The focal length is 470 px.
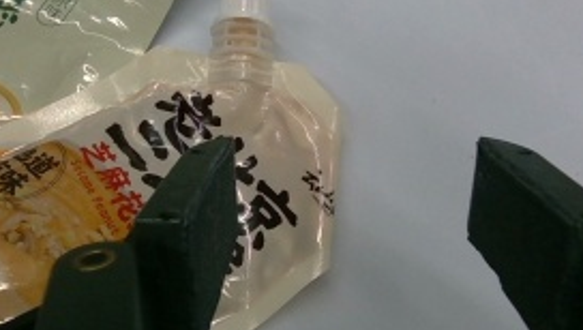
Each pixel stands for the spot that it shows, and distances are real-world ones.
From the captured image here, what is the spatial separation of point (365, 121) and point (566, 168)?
74 mm

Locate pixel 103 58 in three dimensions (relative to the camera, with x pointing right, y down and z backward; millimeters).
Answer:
(-66, -37, -165)

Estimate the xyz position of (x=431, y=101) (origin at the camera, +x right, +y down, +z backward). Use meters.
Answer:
(0.052, -0.023, -0.169)

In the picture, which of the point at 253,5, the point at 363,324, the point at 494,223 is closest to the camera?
the point at 494,223

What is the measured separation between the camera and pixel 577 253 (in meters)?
0.07

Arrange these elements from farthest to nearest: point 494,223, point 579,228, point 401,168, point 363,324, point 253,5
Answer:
point 253,5 → point 401,168 → point 363,324 → point 494,223 → point 579,228

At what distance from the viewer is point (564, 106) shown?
6.79 inches

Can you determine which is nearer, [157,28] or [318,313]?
[318,313]

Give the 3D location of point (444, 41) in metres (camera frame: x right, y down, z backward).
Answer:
(0.062, -0.050, -0.182)

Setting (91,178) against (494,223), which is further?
(91,178)

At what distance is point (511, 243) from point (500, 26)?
0.450ft

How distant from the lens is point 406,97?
169 millimetres

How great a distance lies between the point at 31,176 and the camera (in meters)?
0.13

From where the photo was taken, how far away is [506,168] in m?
0.08

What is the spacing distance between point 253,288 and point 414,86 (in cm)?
9.3

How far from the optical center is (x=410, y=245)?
14.5cm

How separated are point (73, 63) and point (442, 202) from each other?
133mm

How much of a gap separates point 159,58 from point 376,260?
0.10 metres

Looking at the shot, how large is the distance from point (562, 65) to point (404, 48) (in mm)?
66

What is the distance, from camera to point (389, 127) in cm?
16.3

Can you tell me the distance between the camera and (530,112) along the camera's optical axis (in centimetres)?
17.0

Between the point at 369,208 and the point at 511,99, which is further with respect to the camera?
the point at 511,99

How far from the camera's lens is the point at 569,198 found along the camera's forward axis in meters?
0.07
